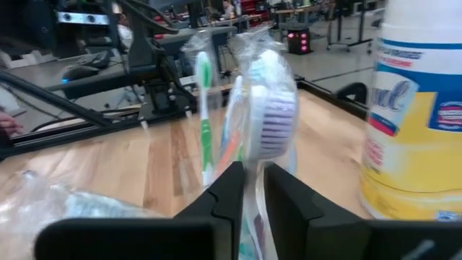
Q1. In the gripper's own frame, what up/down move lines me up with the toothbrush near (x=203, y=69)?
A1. 3.4 centimeters up.

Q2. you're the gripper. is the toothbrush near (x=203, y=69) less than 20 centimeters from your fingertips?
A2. Yes.

